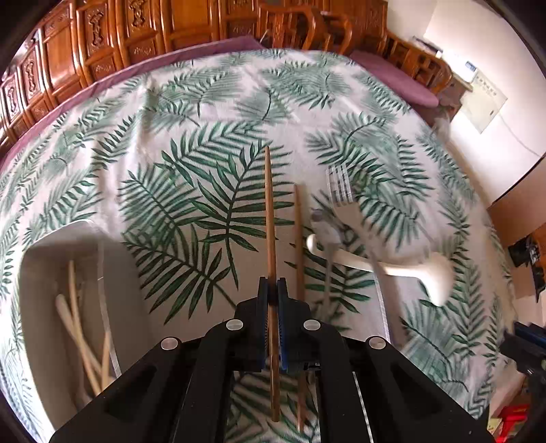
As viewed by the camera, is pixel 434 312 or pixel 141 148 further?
pixel 141 148

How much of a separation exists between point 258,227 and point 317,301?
74mm

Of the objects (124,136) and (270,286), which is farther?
(124,136)

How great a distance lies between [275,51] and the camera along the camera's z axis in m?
0.348

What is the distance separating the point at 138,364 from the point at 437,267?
217 mm

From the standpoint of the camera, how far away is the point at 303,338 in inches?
2.96

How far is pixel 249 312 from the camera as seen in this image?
0.294ft

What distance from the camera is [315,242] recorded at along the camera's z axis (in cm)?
15.0

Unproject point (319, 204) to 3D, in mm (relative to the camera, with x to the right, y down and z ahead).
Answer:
(42, -24, 183)

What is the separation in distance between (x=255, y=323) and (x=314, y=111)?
26.6cm

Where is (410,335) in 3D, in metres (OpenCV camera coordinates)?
(0.122, 0.092, 0.139)

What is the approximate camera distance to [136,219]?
0.160 meters

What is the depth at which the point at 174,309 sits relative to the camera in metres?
0.135

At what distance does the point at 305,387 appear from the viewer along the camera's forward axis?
0.120 m

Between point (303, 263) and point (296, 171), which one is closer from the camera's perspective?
point (303, 263)

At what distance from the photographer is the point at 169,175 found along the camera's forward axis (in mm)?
181

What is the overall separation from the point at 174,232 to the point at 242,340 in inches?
4.58

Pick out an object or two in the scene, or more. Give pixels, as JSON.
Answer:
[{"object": "white organizer tray", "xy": [38, 279]}, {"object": "brown wooden chopstick", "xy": [270, 204]}]
